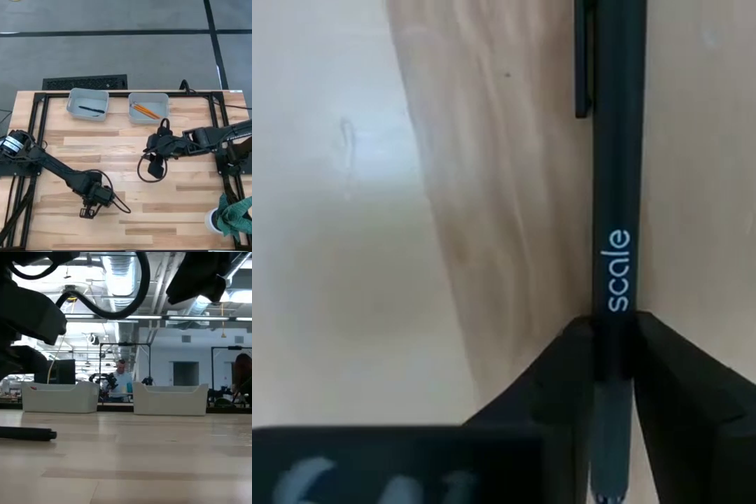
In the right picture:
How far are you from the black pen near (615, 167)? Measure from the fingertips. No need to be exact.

I'd put it at 4 centimeters.

